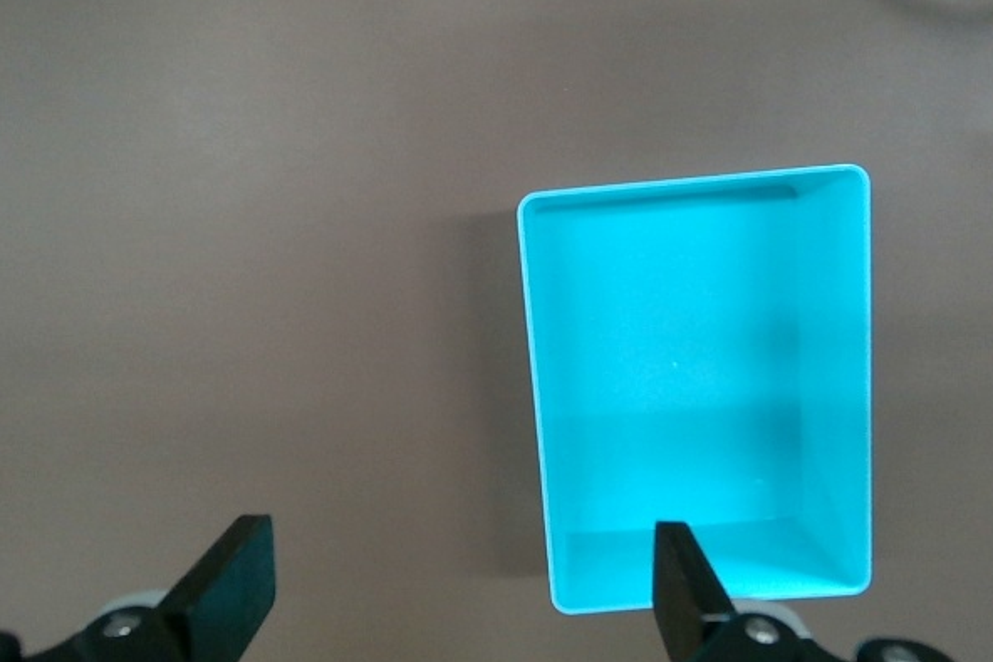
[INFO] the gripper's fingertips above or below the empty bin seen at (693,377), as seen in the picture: below
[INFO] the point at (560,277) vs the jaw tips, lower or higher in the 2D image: higher
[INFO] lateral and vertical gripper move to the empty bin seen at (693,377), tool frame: 17.3 cm to the right and 5.9 cm down
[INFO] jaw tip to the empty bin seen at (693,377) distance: 43.9 cm
